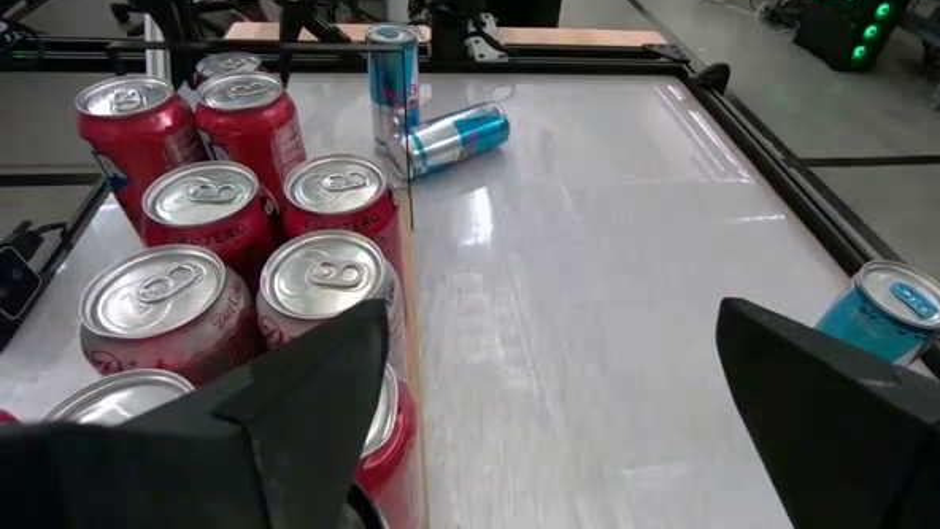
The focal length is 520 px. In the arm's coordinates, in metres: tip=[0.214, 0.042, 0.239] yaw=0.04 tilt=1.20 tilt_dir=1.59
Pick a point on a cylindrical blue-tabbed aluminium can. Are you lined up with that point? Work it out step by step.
Cylindrical blue-tabbed aluminium can: pixel (894, 312)
Going straight down, the gripper lands: below the picture
Error right in the picture ≈ 0.214 m
Error up in the picture ≈ 0.118 m
Picture right, in the arm's axes = (cos(yaw), sin(yaw)) = (cos(0.04), sin(0.04)) = (0.999, 0.040)
Picture up, in the arm's axes = (-sin(yaw), cos(yaw)) = (-0.040, 0.999)
Move = error right * picture right + error up * picture up = 0.214 * (0.999, 0.040) + 0.118 * (-0.040, 0.999) = (0.209, 0.126) m
Target = tip + move = (0.214, 0.042) + (0.209, 0.126) = (0.423, 0.168) m
Distance to move = sqrt(0.209^2 + 0.126^2) = 0.244 m
Lined up (within 0.02 m)? 0.244 >= 0.02, so no
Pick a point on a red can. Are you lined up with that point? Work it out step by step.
Red can: pixel (135, 118)
Going straight down, the gripper lands: below the picture
Error right in the picture ≈ -0.234 m
Error up in the picture ≈ 0.217 m
Picture right, in the arm's axes = (cos(yaw), sin(yaw)) = (cos(0.04), sin(0.04)) = (0.999, 0.040)
Picture up, in the arm's axes = (-sin(yaw), cos(yaw)) = (-0.040, 0.999)
Move = error right * picture right + error up * picture up = -0.234 * (0.999, 0.040) + 0.217 * (-0.040, 0.999) = (-0.242, 0.207) m
Target = tip + move = (0.214, 0.042) + (-0.242, 0.207) = (-0.028, 0.249) m
Distance to move = sqrt((-0.242)^2 + 0.207^2) = 0.318 m
Lined up (within 0.02 m)? 0.318 >= 0.02, so no
